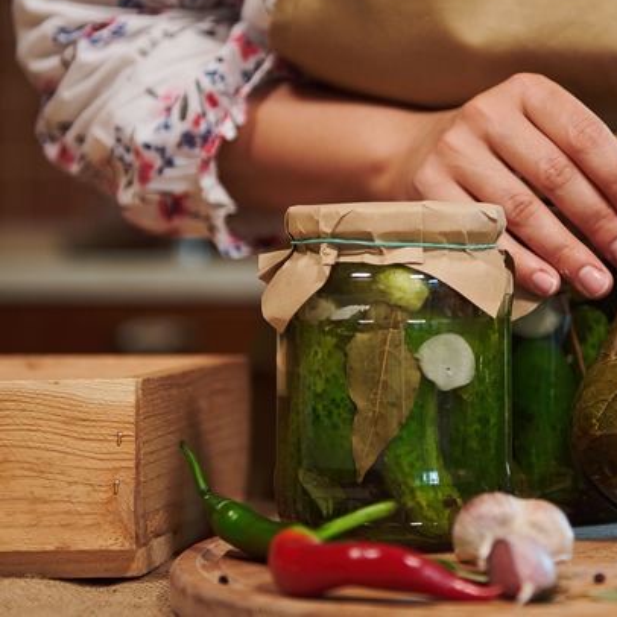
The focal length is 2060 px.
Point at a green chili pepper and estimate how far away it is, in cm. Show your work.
Pixel: (262, 526)
Edges: (204, 508), (392, 512)
Size in pixels = sqrt((392 - 204)^2 + (512 - 508)^2) = 188 px
Physical size ≈ 8.4 cm
Depth = focal length * physical size / size in pixels = 2060 * 8.4 / 188 = 92.0 cm
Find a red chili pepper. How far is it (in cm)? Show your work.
Pixel: (362, 569)
Edges: (268, 556), (499, 587)
Size in pixels = sqrt((499 - 268)^2 + (587 - 556)^2) = 233 px
Physical size ≈ 9.3 cm
Depth = focal length * physical size / size in pixels = 2060 * 9.3 / 233 = 82.2 cm
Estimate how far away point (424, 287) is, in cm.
90.3
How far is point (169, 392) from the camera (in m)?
0.99
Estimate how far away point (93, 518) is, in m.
0.94
